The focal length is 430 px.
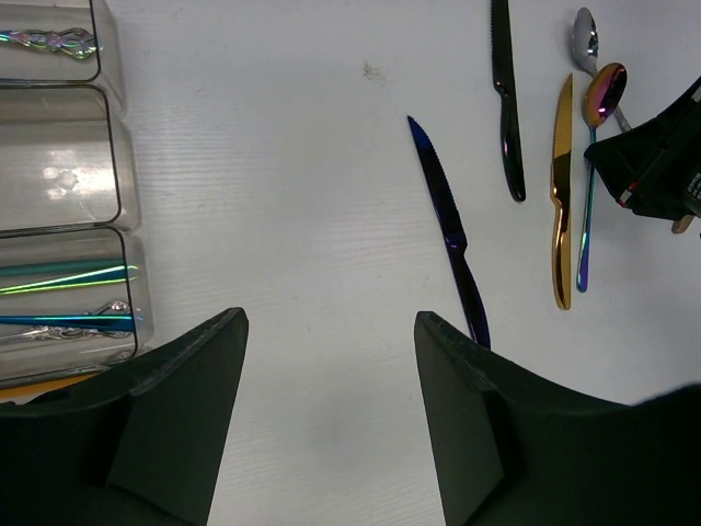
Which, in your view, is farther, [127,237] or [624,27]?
[624,27]

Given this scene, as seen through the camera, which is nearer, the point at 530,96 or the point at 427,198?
the point at 427,198

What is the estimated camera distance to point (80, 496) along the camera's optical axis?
6.3 centimetres

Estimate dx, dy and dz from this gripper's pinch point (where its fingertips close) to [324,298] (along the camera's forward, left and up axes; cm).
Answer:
(17.8, 1.1, -0.5)

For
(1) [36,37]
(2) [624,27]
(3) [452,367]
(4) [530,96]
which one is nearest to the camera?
(3) [452,367]

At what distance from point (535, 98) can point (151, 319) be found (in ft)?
1.201

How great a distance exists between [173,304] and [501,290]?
264 millimetres

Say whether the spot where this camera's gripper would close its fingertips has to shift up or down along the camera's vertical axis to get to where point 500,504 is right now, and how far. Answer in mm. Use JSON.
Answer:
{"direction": "down", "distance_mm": 24}

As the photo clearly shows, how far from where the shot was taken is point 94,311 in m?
0.283

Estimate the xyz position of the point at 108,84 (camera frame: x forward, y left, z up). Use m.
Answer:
(0.285, 0.160, 0.124)

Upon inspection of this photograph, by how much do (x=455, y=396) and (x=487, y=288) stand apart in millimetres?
285

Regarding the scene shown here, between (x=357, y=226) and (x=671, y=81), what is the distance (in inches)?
14.24

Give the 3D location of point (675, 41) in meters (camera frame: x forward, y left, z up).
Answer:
(0.423, -0.329, 0.229)

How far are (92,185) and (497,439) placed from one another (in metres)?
0.300

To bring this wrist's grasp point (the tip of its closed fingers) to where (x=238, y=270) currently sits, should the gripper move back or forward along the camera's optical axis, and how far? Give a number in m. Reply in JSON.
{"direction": "forward", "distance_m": 0.161}

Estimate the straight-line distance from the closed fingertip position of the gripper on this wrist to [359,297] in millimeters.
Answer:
186

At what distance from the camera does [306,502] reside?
32.3 centimetres

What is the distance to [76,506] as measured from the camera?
6.2 centimetres

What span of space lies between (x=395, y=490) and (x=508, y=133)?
313 millimetres

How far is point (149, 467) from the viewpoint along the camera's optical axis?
0.260 feet

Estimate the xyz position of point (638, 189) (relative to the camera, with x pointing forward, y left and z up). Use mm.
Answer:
(314, -216, 60)

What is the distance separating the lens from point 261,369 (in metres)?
0.315

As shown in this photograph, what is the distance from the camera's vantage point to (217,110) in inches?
12.10

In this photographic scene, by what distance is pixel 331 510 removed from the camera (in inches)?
12.93

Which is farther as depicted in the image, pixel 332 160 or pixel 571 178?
pixel 571 178

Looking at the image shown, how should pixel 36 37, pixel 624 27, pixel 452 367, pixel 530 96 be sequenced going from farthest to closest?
pixel 624 27
pixel 530 96
pixel 36 37
pixel 452 367

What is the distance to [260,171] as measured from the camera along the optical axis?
315 mm
